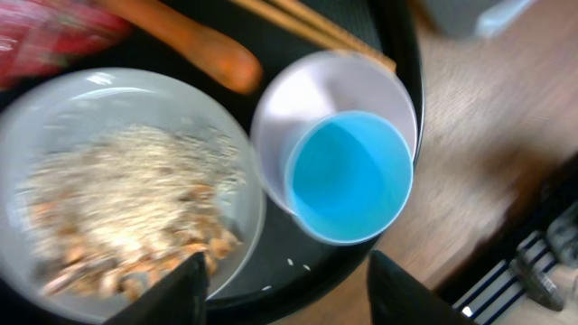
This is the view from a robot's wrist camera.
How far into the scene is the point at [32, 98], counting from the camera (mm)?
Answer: Depth: 188 mm.
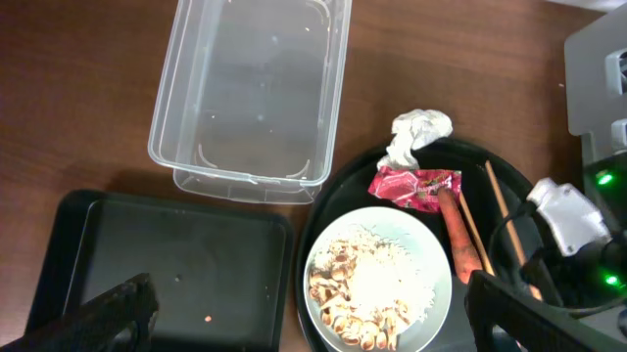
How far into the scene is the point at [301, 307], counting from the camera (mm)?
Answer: Depth: 381 mm.
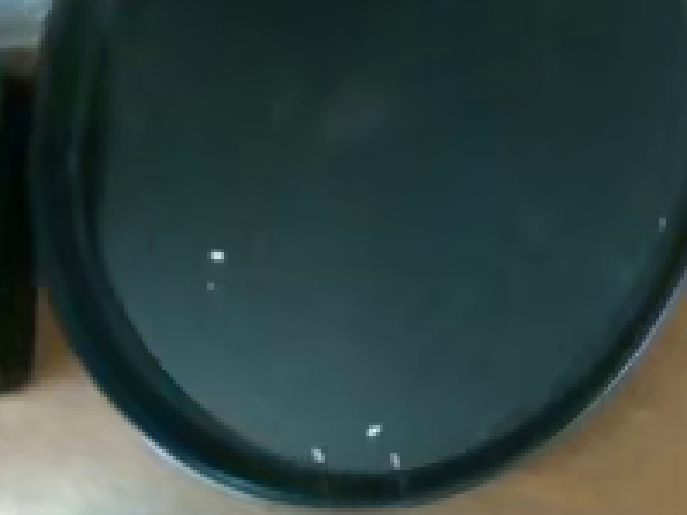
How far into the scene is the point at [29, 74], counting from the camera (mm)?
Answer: Depth: 639 mm.
